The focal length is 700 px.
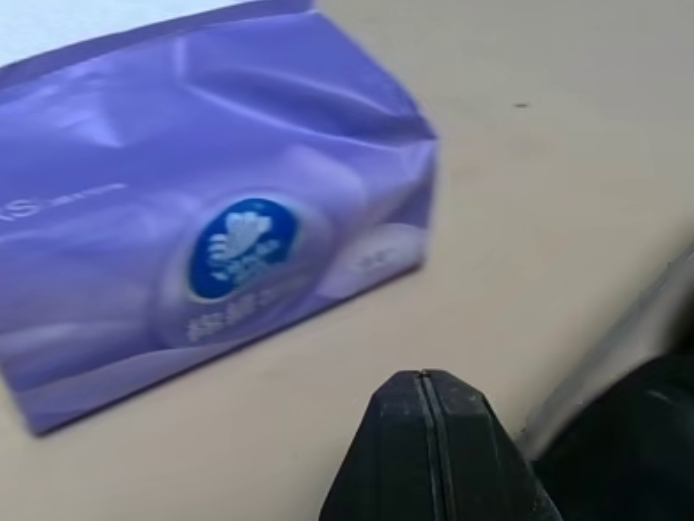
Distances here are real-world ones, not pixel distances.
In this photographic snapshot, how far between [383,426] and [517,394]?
9.0cm

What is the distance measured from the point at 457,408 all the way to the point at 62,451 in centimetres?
10.6

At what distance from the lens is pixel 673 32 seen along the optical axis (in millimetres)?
330

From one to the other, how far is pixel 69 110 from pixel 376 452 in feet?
0.35

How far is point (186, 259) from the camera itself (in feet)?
0.49

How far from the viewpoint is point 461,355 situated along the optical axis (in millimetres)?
181

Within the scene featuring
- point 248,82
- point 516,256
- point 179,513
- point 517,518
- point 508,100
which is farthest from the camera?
point 508,100

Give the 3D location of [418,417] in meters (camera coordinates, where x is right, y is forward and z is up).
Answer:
(0.010, 0.093, -0.021)

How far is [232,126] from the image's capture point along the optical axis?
0.16 m

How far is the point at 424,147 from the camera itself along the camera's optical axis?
0.576 feet

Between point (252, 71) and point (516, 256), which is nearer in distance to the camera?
point (252, 71)

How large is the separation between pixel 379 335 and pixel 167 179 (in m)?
0.07

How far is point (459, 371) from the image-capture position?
0.18m

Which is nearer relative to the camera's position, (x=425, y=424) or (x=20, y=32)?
(x=425, y=424)

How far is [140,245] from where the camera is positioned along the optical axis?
144 mm

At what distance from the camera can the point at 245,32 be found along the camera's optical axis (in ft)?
0.57

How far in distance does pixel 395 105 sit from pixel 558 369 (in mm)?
79

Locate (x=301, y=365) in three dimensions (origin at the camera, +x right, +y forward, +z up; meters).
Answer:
(-0.012, 0.179, -0.027)

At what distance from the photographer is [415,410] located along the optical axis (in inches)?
3.74

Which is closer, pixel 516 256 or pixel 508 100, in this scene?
pixel 516 256

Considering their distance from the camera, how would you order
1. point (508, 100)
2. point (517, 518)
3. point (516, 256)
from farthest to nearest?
1. point (508, 100)
2. point (516, 256)
3. point (517, 518)

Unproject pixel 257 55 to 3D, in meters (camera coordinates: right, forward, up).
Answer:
(-0.021, 0.171, 0.049)

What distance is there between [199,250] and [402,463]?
81 millimetres
